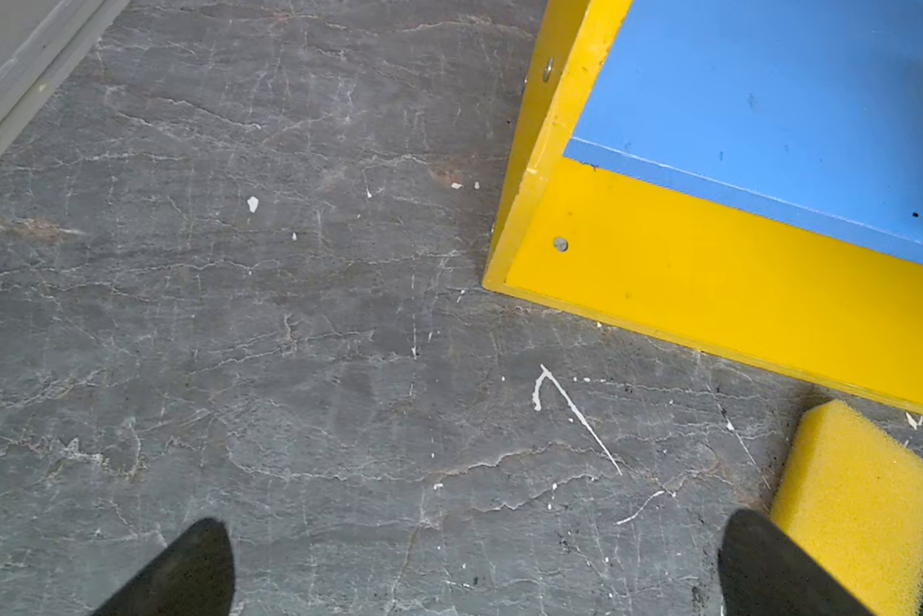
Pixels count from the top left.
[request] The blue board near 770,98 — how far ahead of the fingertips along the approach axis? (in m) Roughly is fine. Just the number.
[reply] 0.19
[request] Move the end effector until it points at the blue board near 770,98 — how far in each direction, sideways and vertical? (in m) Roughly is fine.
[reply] right 0.13, up 0.03
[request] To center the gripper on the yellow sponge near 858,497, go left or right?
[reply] right
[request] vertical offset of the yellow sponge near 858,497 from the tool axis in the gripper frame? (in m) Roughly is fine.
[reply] down 0.16
